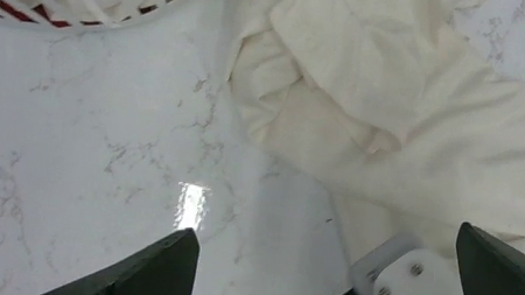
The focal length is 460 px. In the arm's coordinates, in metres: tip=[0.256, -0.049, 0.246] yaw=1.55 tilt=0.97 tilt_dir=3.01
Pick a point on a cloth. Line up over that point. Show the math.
Cloth: pixel (355, 81)
Where the gripper would land: (284, 229)
Gap right in the picture ≈ 0.059 m
Gap up in the picture ≈ 0.126 m
Picture right, in the arm's axes = (cos(yaw), sin(yaw)) = (cos(1.55), sin(1.55)) = (0.021, 1.000)
Picture up, in the arm's axes = (-sin(yaw), cos(yaw)) = (-1.000, 0.021)
Move = gap right · picture right + gap up · picture up = 0.059 · (0.021, 1.000) + 0.126 · (-1.000, 0.021) = (-0.125, 0.062) m
Target = tip + move = (0.256, -0.049) + (-0.125, 0.062) = (0.131, 0.013) m
Distance to move = √((-0.125)² + 0.062²) = 0.140 m
Lined up to begin with (within 0.02 m)? 0.140 ≥ 0.02, so no
